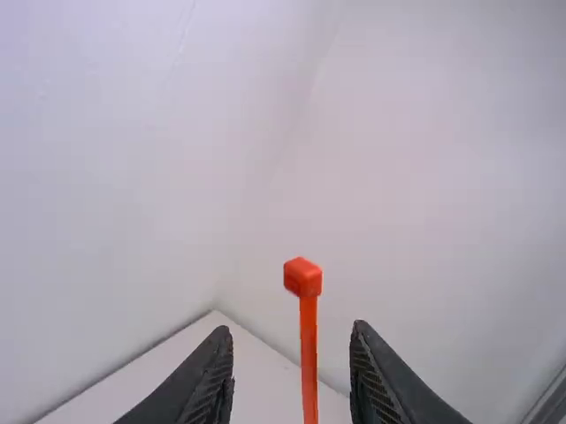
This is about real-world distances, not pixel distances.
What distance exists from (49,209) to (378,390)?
1.504ft

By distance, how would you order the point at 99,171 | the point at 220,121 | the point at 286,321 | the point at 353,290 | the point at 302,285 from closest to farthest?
1. the point at 302,285
2. the point at 99,171
3. the point at 220,121
4. the point at 353,290
5. the point at 286,321

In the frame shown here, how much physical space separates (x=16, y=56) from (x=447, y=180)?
30.03 inches

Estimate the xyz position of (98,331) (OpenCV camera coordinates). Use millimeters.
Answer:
(-329, 200, 586)

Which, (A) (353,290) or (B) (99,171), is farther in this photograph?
(A) (353,290)

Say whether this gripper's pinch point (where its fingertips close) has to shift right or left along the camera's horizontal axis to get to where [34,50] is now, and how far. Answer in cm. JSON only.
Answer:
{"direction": "left", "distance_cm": 24.4}

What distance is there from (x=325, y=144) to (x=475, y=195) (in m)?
0.366

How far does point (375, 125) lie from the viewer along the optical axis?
822 mm

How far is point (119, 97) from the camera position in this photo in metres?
0.428

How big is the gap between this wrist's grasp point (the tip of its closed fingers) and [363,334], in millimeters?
21

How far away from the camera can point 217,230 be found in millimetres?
813

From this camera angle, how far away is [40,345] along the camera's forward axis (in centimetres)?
48.3

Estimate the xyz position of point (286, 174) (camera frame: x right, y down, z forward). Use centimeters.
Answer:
(-1.2, -10.8, 91.3)

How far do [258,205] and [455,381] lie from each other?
2.121 feet

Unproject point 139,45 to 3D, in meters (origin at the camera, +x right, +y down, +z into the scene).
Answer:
(-0.186, -0.209, 0.420)

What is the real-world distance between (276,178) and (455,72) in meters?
0.487

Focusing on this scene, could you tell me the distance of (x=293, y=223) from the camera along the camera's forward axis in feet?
3.007

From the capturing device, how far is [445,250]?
787 millimetres

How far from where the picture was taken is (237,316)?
1.001 meters

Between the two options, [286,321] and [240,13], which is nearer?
[240,13]

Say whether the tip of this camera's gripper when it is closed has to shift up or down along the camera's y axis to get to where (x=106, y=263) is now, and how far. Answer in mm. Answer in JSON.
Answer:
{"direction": "down", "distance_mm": 41}

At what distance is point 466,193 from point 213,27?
2.003 ft

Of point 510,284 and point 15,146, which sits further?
point 510,284

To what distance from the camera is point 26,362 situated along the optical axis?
1.553 ft

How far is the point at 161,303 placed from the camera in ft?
2.410

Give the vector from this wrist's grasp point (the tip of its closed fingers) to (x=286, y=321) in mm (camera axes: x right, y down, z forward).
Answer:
(-13, 259, 854)

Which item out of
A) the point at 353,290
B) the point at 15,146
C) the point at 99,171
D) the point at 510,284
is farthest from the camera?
the point at 353,290
